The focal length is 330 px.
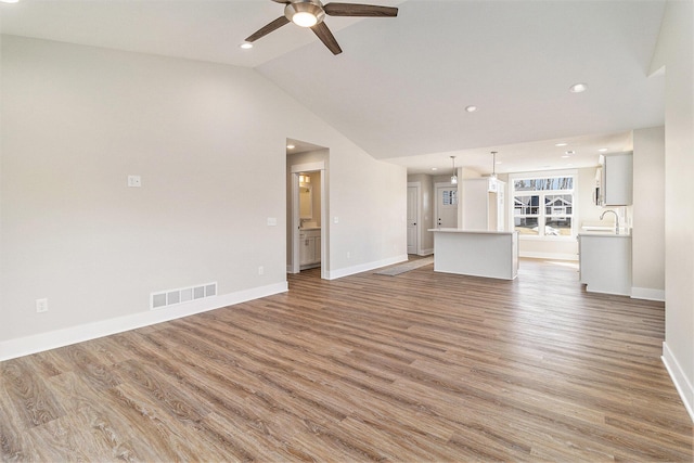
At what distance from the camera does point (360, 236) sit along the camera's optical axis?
23.4 ft

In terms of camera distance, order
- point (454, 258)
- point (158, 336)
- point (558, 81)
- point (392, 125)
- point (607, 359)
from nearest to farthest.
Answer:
point (607, 359)
point (158, 336)
point (558, 81)
point (392, 125)
point (454, 258)

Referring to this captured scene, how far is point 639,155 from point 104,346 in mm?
7068

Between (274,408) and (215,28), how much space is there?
351 cm

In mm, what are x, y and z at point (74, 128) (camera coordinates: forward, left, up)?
(3256, 2660, 1005)

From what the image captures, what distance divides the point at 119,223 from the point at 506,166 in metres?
8.30

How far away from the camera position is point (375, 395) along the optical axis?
2264mm

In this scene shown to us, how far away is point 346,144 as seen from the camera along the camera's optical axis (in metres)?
6.62

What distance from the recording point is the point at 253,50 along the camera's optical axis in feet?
13.1

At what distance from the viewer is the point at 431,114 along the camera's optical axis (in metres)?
5.26

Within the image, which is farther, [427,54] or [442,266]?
[442,266]

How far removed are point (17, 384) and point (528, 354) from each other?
4.04m

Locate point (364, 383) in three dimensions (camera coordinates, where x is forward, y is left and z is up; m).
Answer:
(2.43, -0.13, -1.11)

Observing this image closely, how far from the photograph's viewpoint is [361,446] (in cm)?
177

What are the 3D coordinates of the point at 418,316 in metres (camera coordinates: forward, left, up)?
(4.06, -0.86, -1.03)

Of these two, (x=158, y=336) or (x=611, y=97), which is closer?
(x=158, y=336)

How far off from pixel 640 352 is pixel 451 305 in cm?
199

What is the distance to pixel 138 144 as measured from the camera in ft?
12.1

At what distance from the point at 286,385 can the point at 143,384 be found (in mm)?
1054

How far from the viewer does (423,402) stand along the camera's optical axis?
7.11 ft

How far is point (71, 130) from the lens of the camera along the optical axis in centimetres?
324

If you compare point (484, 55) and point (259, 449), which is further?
point (484, 55)

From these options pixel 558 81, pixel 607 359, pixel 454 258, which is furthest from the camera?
pixel 454 258
